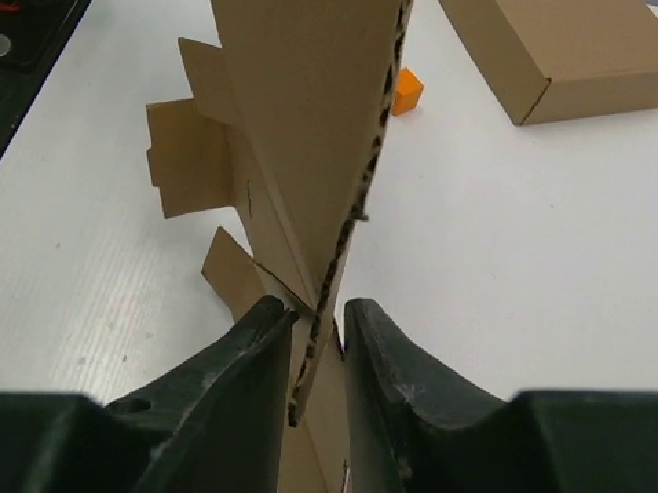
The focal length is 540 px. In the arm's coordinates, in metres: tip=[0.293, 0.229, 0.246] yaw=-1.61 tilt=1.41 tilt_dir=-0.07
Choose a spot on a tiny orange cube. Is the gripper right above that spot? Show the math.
Tiny orange cube: pixel (408, 90)
Spot straight below the gripper: (315, 311)
Gap right in the picture ≈ 0.116 m
Gap up in the picture ≈ 0.320 m
Picture right, in the arm's axes = (cos(yaw), sin(yaw)) = (cos(-1.61), sin(-1.61)) = (-0.039, -0.999)
Picture up, in the arm's axes = (-sin(yaw), cos(yaw)) = (0.999, -0.039)
Move = gap right · picture right + gap up · picture up = 0.116 · (-0.039, -0.999) + 0.320 · (0.999, -0.039) = (0.315, -0.128) m
Target = tip + move = (0.293, 0.229) + (0.315, -0.128) = (0.608, 0.101) m
Length of the move = √(0.315² + (-0.128)²) = 0.340 m
Lined up (within 0.02 m)? 0.340 ≥ 0.02, so no
